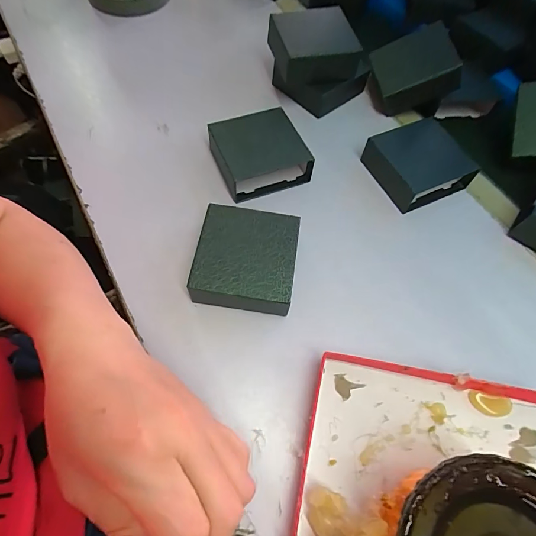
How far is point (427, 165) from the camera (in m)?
0.391
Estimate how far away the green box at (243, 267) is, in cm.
33.2
